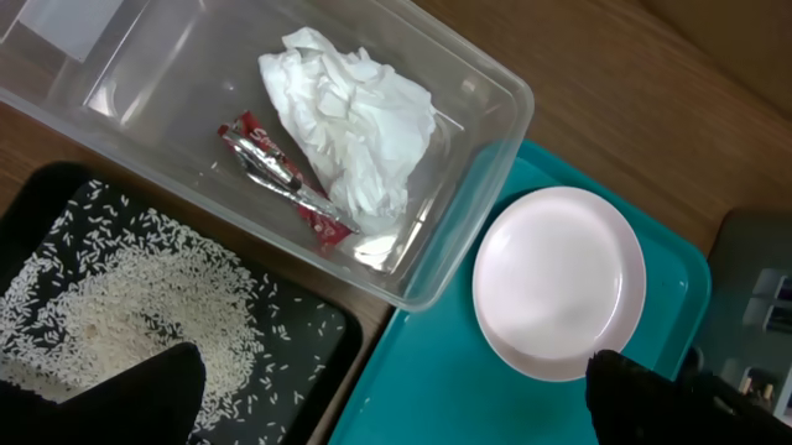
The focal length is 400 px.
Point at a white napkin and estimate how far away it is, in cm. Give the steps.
Position in the image: (353, 124)
Endpoints: (304, 28), (406, 187)
Size in pixels = √((406 - 304)² + (187 - 28)²) = 189 px
Real size ≈ 15.0 cm
Depth = focal length × real size / size in pixels = 400 × 15.0 / 189 = 31.7 cm
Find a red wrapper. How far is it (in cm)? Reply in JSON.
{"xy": [285, 178], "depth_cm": 30.1}
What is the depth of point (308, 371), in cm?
35.3
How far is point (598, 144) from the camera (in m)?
0.419
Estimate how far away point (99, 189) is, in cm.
31.9
